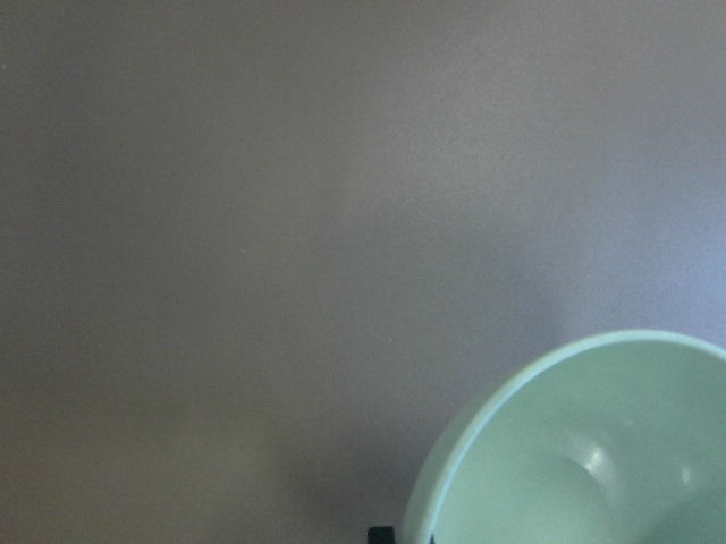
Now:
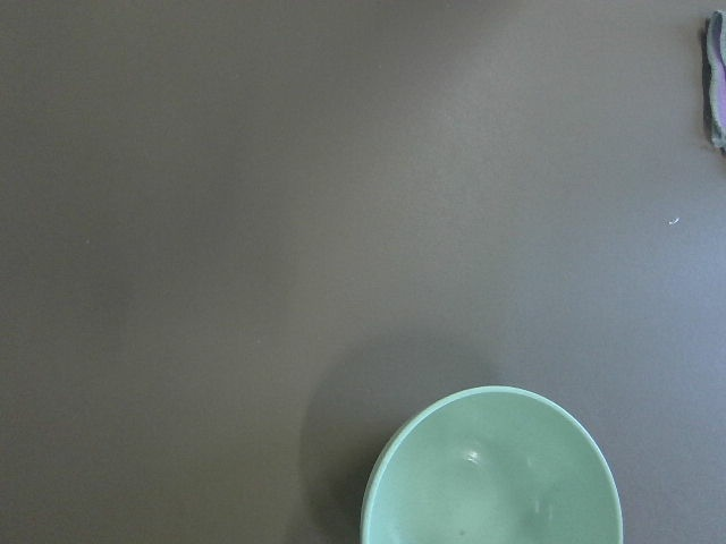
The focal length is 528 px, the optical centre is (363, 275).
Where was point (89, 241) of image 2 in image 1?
[6, 69]
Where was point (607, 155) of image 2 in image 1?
[717, 86]
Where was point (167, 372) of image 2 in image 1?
[101, 276]
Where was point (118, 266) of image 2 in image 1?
[46, 112]
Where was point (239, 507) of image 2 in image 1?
[187, 485]
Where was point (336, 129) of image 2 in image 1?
out of view
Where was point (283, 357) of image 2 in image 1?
[274, 279]
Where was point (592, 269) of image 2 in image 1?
[689, 224]
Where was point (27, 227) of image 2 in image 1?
out of view
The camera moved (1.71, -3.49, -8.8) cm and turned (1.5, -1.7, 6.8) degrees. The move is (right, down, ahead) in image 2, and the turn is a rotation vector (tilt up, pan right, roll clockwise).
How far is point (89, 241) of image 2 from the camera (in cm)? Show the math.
Match in image 1: (6, 69)
Lens distortion: small
Corrected for the turn = (6, 69) rotated by (-1.5, 1.7, -6.8) degrees = (11, 130)
Parallax in y = 130 − 241 = -111 px
Pixels from centre = 130 − 275 = -145 px
Depth = (focal length × move down − pixels from centre × move ahead) / parallax = (528 × (-3.49) − (-145) × (-8.8)) / (-111) = (-1842.72 − 1276) / (-111) = -3118.72 / (-111) = 28.1 cm
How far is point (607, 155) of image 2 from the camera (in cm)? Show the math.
Match in image 1: (717, 86)
Lens distortion: small
Corrected for the turn = (717, 86) rotated by (-1.5, 1.7, -6.8) degrees = (712, 56)
Parallax in x = 712 − 607 = 105 px
Pixels from centre = 712 − 363 = 349 px
Depth = (focal length × move right − pixels from centre × move ahead) / parallax = (528 × 1.71 − 349 × (-8.8)) / 105 = (902.88 − (-3071.2)) / 105 = 3974.08 / 105 = 37.8 cm
